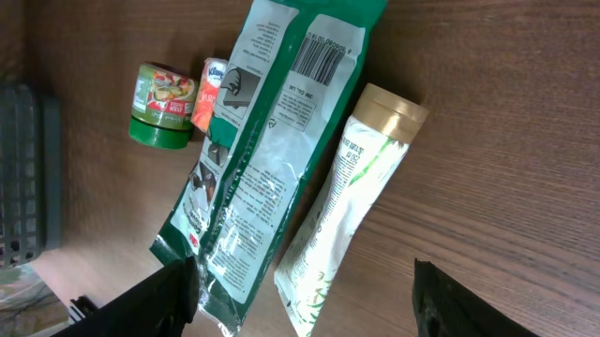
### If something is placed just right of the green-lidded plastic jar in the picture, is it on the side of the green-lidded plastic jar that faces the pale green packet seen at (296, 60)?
yes

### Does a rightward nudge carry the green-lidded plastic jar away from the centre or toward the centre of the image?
toward the centre

